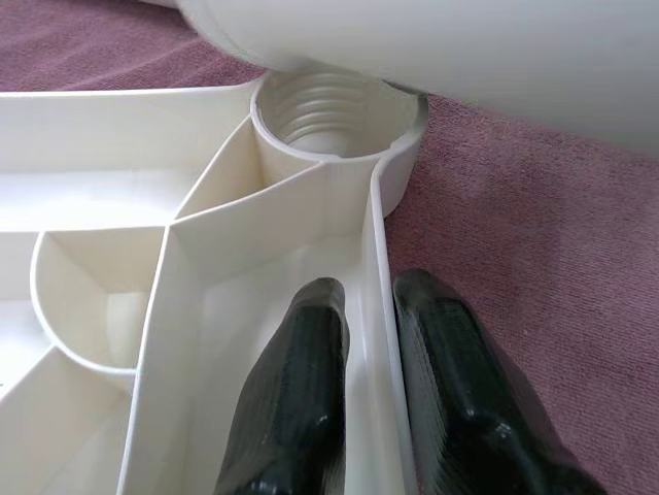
[request] what depth is the surface at (582, 420) at
Measure in centimetres. Reply in plain English.
[reply] About 11.0 centimetres.
[request] The surface at (103, 178) further away than the surface at (381, 326)?
[reply] Yes
[request] please estimate depth for the surface at (608, 439)
Measure in centimetres. Reply in plain English.
[reply] It's 10.7 centimetres away.
[request] dist the surface at (103, 178) to the surface at (582, 420)? Measure in centimetres. Reply in plain English.
[reply] About 17.9 centimetres.
[request] distance from camera to the surface at (312, 347)? Measure in centimetres. Reply in plain English.
[reply] I'd estimate 6.4 centimetres.
[request] how far away is the surface at (262, 302) from the camera in this shot
Measure in centimetres. Reply in plain English.
[reply] Roughly 13.6 centimetres from the viewpoint.
[request] How far is the surface at (444, 329) from me, looking through this camera? Measure in centimetres. Reply in plain English.
[reply] Its depth is about 6.7 centimetres.
[request] How long would a straight line from the surface at (312, 347) to the surface at (262, 302) be? Measure in centimetres. Reply in plain English.
[reply] Around 7.5 centimetres.
